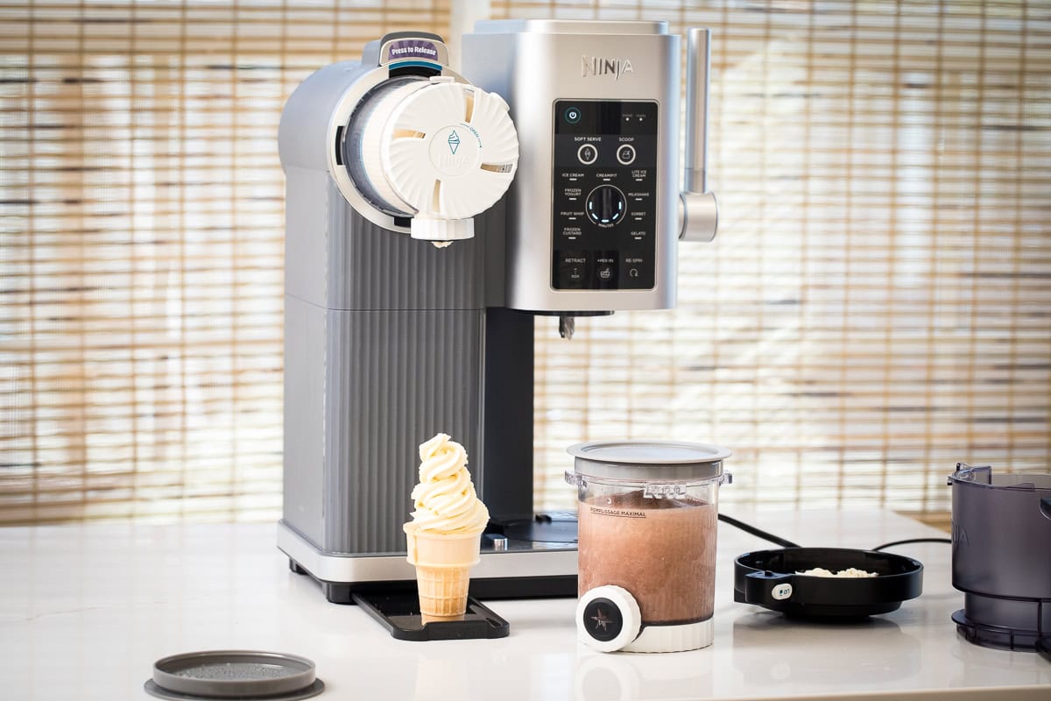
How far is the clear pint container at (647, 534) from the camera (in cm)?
180.8
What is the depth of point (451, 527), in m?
1.836
